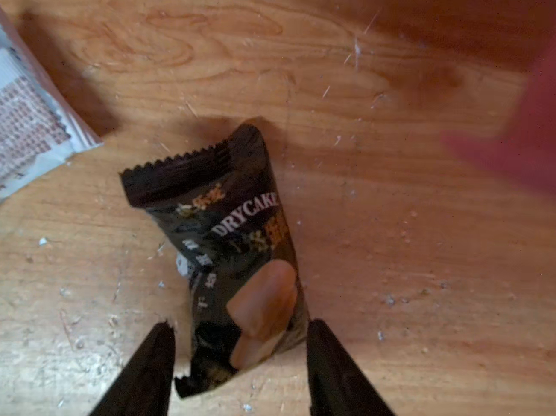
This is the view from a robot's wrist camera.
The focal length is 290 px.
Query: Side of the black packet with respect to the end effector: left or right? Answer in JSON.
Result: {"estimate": "left"}
